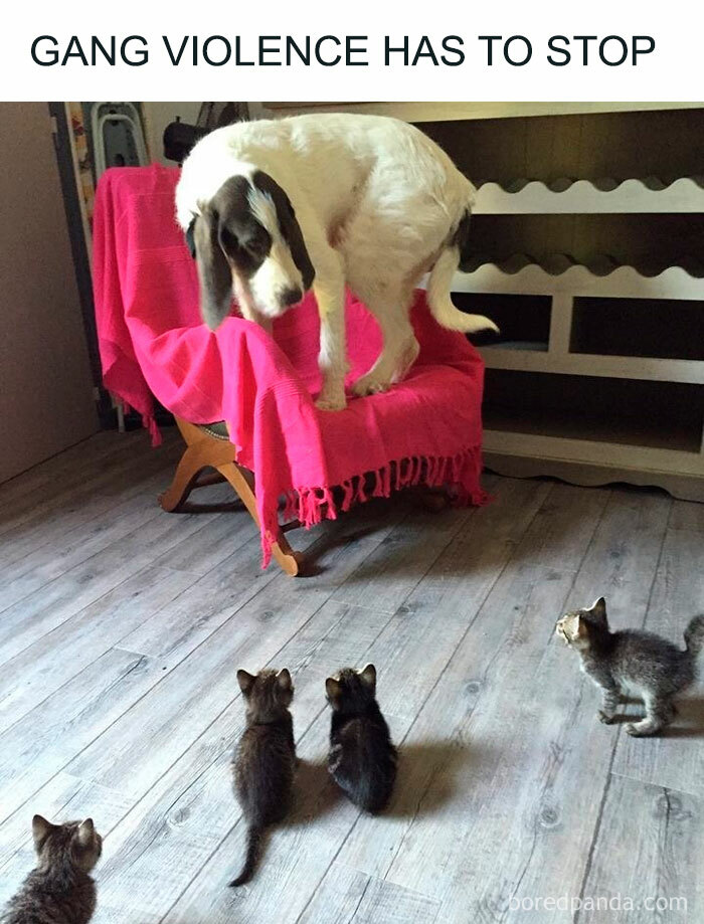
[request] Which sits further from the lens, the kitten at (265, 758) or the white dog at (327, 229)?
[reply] the white dog
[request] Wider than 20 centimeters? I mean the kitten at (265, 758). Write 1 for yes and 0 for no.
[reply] 0
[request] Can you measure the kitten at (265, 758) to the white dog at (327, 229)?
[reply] ~120.5 centimeters
